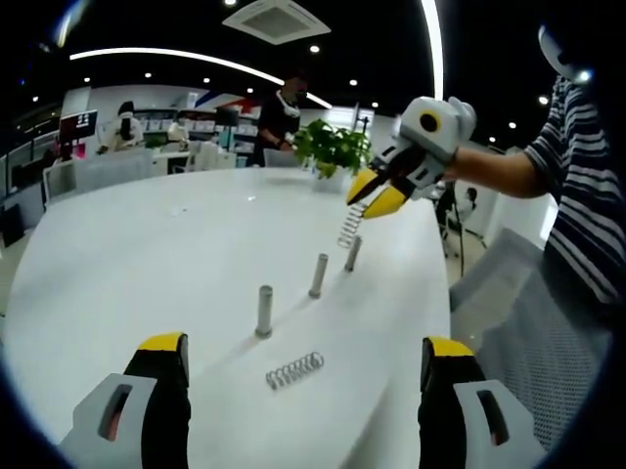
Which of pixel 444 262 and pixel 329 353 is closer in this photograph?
pixel 329 353

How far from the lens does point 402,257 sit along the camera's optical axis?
1.361 feet

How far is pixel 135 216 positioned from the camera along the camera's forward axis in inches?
14.45

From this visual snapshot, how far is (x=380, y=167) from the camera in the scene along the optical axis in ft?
0.71

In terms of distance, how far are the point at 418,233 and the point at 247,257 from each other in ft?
1.76

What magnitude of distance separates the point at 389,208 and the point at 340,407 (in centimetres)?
19.1

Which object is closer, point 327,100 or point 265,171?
point 265,171

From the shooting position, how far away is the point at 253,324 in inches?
7.77

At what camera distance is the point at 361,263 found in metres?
0.36

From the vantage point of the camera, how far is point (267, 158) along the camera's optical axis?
145.4 centimetres

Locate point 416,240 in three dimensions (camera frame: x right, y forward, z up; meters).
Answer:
(0.298, 0.531, 0.003)

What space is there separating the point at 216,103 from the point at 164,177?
4468mm

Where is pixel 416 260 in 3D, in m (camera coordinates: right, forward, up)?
(0.233, 0.414, -0.040)

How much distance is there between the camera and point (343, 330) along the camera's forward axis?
0.21 metres

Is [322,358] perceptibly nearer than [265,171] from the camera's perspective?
Yes

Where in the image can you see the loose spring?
(293, 368)

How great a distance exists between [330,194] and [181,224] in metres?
0.64

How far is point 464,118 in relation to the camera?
0.15 m
